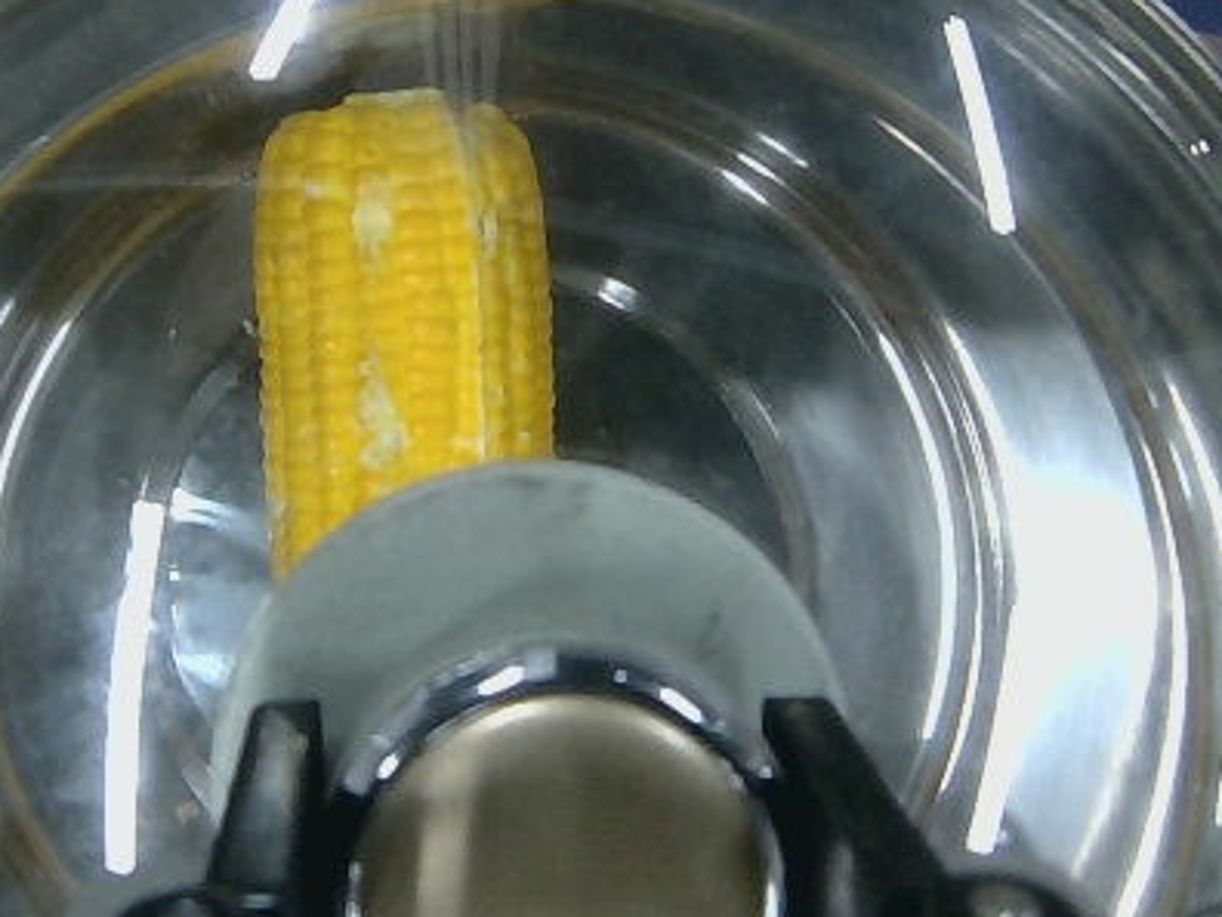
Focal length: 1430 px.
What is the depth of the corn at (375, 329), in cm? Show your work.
True span ≈ 4.8 cm
Endpoints: (259, 336), (549, 321)
Apparent span = √((549 − 259)² + (336 − 321)²) = 290 px
Depth = focal length × true span / apparent span = 1430 × 4.8 / 290 = 23.7 cm
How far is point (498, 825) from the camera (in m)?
0.132
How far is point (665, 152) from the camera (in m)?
0.264
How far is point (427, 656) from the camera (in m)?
0.149
